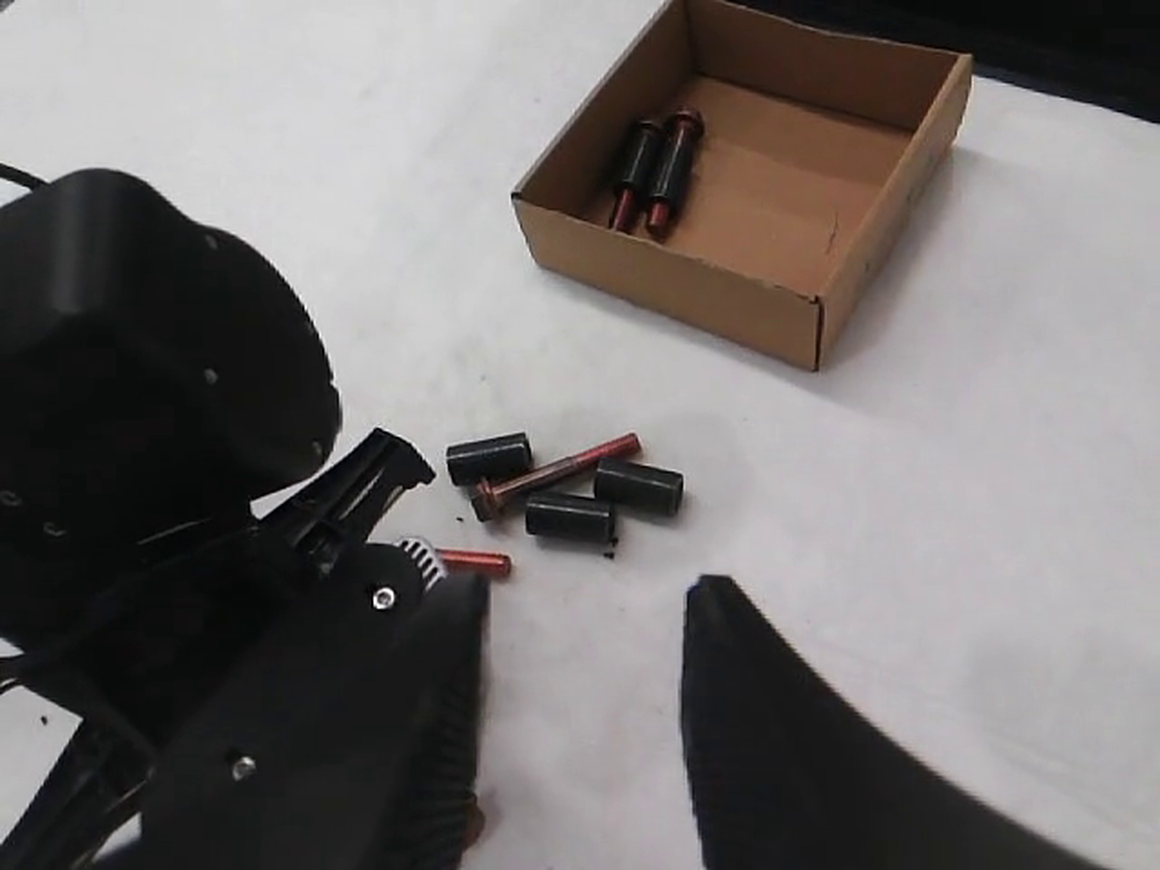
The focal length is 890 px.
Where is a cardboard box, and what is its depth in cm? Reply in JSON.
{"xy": [898, 191], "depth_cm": 36.3}
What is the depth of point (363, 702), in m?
0.087
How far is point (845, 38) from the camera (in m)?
0.401
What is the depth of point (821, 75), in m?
0.424
